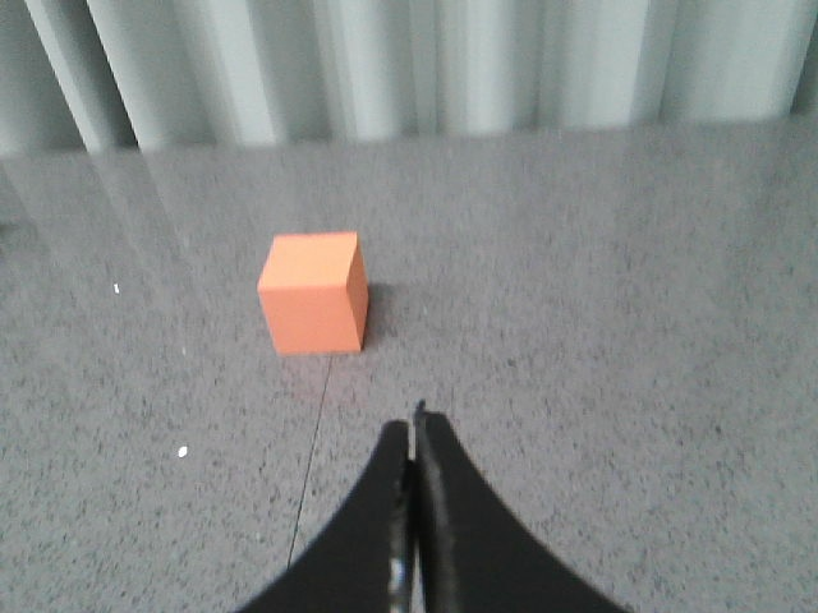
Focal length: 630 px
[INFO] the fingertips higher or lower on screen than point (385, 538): higher
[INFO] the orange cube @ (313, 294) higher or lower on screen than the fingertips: higher
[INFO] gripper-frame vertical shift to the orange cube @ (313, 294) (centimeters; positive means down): 7.3
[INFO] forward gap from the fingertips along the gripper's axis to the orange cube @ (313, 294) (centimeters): 28.2
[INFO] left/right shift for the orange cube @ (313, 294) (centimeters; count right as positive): -6.4
